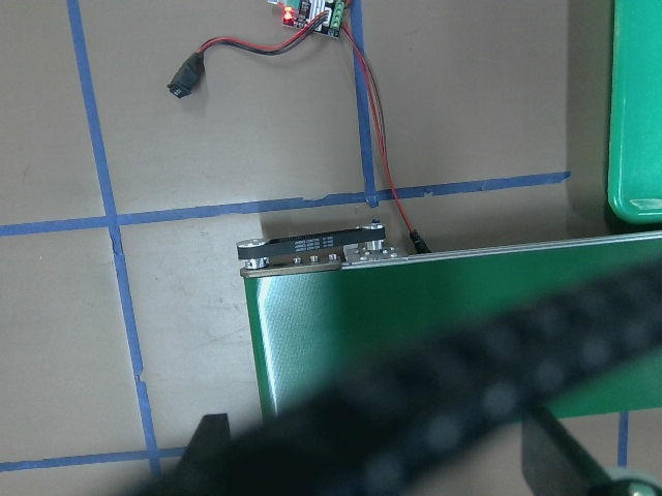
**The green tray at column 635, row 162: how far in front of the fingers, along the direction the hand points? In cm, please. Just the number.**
29.1

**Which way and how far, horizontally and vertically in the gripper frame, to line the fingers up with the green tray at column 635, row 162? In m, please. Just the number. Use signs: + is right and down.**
[0.260, -0.105]

